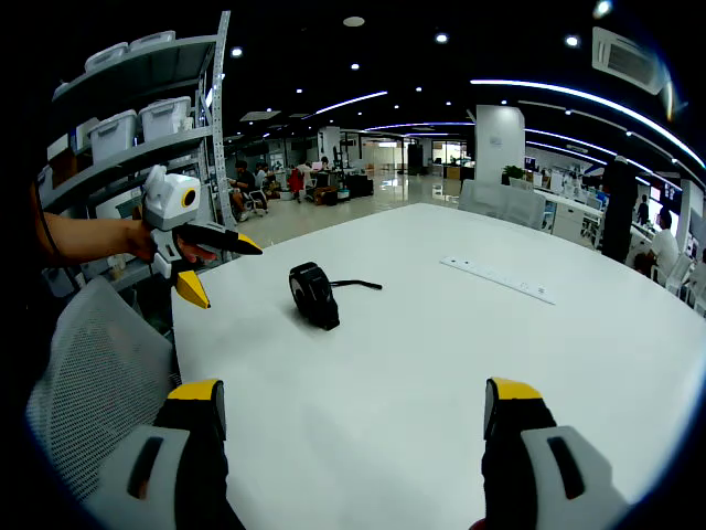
1. What's the distance from my viewpoint to pixel (x=467, y=375)? (in cm) Number only.
25.8
2. Straight-line distance, pixel (x=418, y=381) to pixel (x=473, y=435)? (in cm) Number only.
10.1
3. Find the depth of pixel (x=473, y=435). (in cm) Number only.
18.2
4. Looking at this photo, what's the depth of pixel (x=418, y=381)? (in cm) Number only.
26.2
5. Is pixel (x=447, y=129) less than 200 centimetres out from the lens?
no
6. Check whether the distance from the camera to pixel (x=466, y=194) exceeds 70 centimetres.
yes
7. If you measured from the camera, would pixel (x=517, y=313) or pixel (x=511, y=105) be closer?
pixel (x=517, y=313)
8. Estimate how far pixel (x=517, y=313) lies from pixel (x=466, y=194) in the physical scene. (in cm) Number only.
95.2
